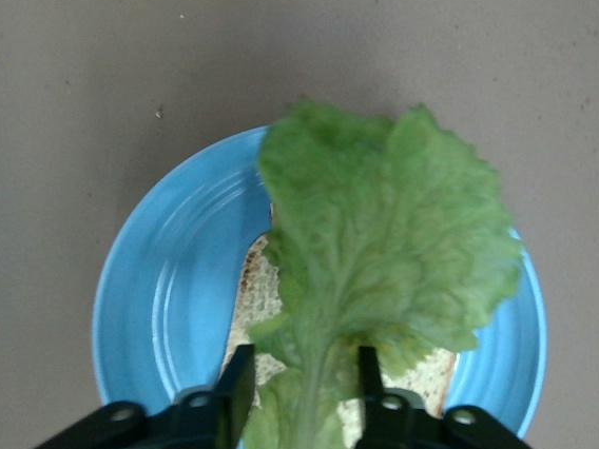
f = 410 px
the bread slice L/R of the fingertips: left
the lettuce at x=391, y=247 offset left or right of the fingertips (cm; use signs: + is right): 3.1
the bread slice forward separation from the gripper tips along the approach axis (cm): 1.7
fingertip-to-blue plate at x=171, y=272 lateral offset (cm; count right as positive): -6.5
the lettuce camera depth (cm): 14.7
